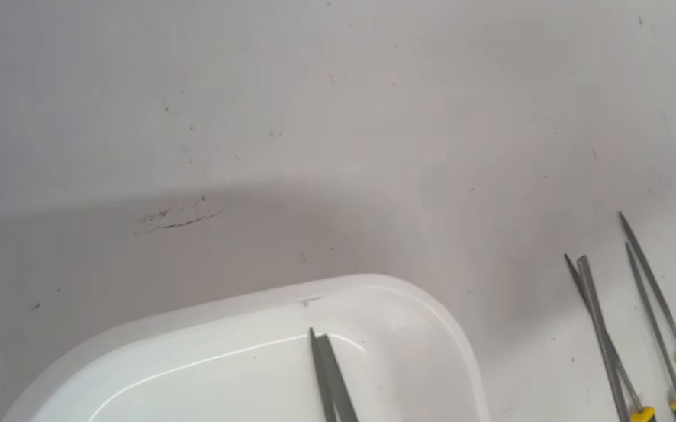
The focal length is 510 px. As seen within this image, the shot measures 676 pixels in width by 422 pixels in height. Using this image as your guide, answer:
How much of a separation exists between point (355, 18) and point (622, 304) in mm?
268

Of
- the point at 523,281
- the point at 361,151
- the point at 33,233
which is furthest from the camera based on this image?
the point at 523,281

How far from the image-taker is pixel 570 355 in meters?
0.328

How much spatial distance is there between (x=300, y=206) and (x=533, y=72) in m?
0.211

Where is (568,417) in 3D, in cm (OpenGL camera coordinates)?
(15.4, -12.8, -31.6)

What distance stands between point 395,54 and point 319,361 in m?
0.181

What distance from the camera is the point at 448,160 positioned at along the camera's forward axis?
0.322m

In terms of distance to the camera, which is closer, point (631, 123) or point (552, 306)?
point (552, 306)

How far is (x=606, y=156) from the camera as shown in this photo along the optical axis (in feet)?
1.260

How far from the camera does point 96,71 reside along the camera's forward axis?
254 millimetres

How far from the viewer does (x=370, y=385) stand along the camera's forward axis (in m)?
0.268

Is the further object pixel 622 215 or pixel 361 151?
pixel 622 215

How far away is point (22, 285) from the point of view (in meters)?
0.223

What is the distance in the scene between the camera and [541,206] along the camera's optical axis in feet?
1.132

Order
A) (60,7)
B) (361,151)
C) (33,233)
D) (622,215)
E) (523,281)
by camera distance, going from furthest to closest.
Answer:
(622,215)
(523,281)
(361,151)
(60,7)
(33,233)

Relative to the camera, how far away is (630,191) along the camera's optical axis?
38.7 cm

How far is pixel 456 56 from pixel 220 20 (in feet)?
0.500

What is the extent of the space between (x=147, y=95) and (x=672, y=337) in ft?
1.311

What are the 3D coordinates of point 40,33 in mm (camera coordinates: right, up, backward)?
(-128, 72, -249)

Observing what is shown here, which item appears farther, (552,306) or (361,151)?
(552,306)

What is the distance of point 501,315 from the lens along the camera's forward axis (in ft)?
1.025

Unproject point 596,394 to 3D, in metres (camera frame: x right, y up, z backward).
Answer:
(0.181, -0.120, -0.331)

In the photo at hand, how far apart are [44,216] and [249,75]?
11.5 cm
